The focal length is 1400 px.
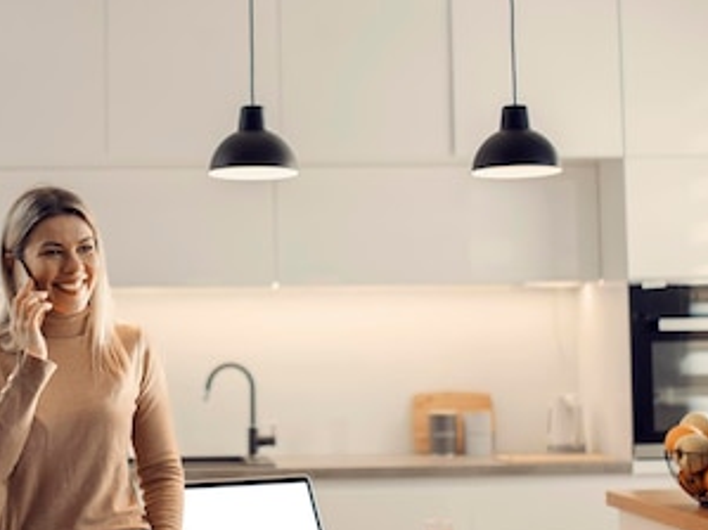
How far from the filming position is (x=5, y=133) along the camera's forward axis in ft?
15.4

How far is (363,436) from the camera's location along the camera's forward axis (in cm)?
533

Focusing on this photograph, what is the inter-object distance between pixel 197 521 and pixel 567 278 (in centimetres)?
259

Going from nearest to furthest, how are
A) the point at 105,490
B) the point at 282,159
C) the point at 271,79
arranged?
the point at 105,490 < the point at 282,159 < the point at 271,79

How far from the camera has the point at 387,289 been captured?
17.5ft

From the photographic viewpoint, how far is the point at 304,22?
4.88 m

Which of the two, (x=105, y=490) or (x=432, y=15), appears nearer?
(x=105, y=490)

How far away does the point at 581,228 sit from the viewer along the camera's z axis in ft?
16.8

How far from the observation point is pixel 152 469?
254 cm

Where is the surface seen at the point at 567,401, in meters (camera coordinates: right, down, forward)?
(0.78, 0.50, 5.26)

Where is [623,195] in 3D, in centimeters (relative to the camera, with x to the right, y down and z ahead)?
(92, -24, 492)

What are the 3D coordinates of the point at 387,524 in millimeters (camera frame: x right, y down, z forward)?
(108, 859, 4680)

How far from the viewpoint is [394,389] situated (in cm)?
536

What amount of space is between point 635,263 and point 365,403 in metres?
1.14

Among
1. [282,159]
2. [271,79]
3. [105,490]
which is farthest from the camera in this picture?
[271,79]

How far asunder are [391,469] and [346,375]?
70cm

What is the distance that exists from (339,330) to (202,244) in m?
0.75

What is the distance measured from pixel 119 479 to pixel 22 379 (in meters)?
0.25

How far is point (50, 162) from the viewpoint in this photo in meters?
4.72

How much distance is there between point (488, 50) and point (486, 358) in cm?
119

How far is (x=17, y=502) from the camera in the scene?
2.34 metres

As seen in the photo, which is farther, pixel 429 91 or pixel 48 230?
pixel 429 91
